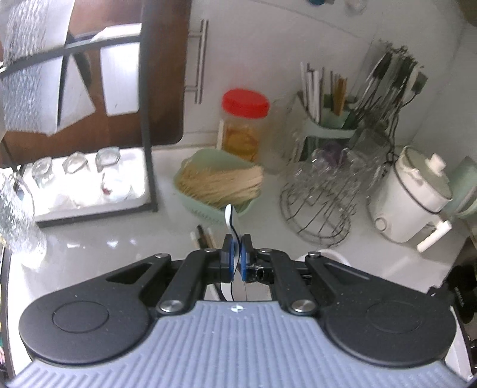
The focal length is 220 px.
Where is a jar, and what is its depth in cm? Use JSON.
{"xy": [244, 108], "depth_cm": 38.9}
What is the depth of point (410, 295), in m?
0.053
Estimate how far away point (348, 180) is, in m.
0.434
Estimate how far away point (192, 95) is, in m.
0.371
